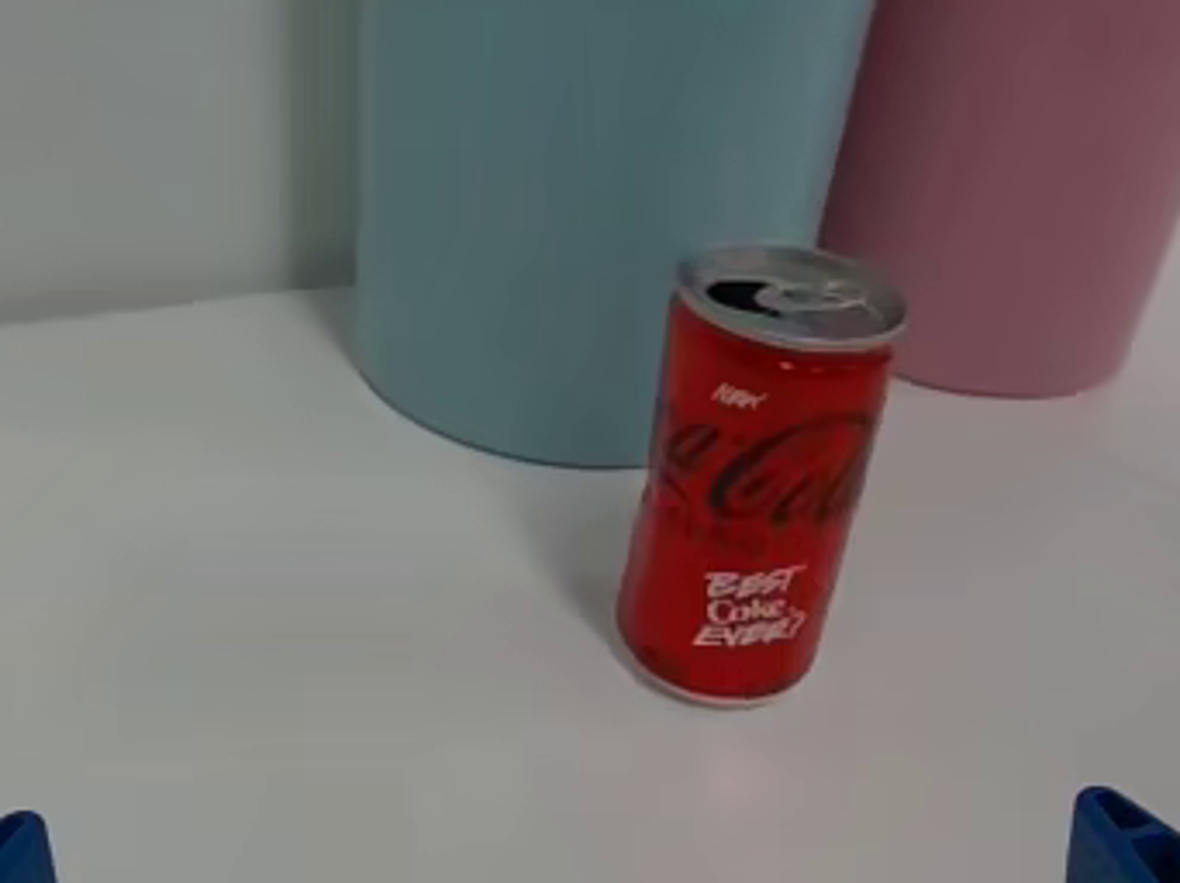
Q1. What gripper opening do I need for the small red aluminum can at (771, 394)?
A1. About 4.8cm, judging by the image.

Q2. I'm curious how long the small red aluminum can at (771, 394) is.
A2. About 11.1cm.

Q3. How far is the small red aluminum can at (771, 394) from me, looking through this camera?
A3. Looks like 28.6cm.

